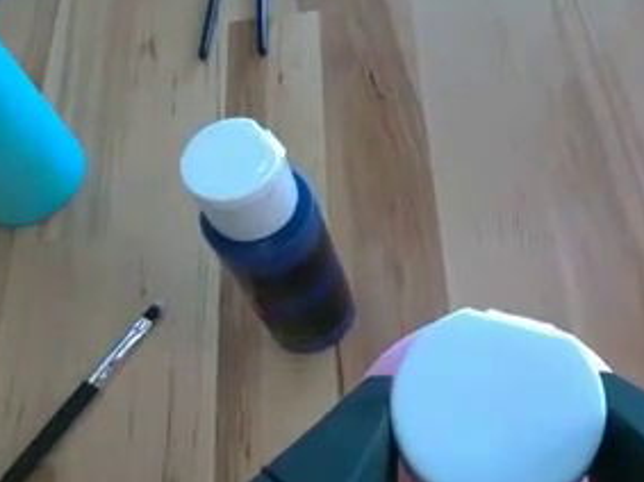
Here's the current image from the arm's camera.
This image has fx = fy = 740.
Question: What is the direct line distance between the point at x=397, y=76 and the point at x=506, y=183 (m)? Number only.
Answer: 0.076

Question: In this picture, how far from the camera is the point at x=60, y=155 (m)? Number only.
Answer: 0.321

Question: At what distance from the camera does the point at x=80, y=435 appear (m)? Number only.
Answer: 0.277

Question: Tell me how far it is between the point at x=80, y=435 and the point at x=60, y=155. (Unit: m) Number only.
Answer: 0.115

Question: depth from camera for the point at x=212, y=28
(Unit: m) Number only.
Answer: 0.369

